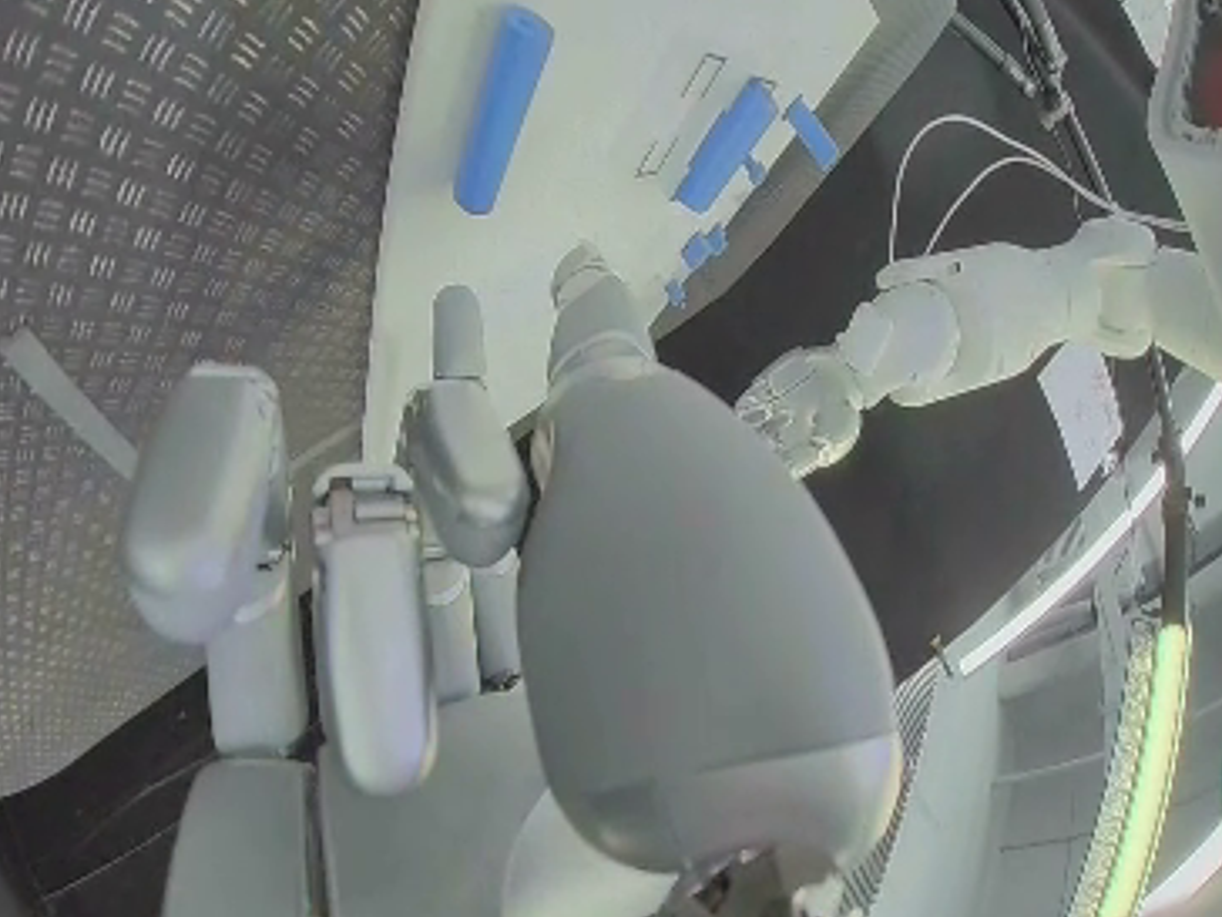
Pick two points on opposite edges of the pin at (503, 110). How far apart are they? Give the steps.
True size ~ 5.3 cm
Edge pixels: (474, 214), (533, 10)
Size in the image = sqrt((533 - 474)**2 + (214 - 10)**2) = 212 px
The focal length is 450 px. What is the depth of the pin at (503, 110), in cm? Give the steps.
Depth = focal length * true size / size in the image = 450 * 5.3 / 212 = 11.2 cm
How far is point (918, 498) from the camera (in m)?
0.930
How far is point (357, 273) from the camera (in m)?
0.149
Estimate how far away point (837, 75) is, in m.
0.295
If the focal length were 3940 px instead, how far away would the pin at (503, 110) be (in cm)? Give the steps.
Depth = focal length * true size / size in the image = 3940 * 5.3 / 212 = 98.5 cm
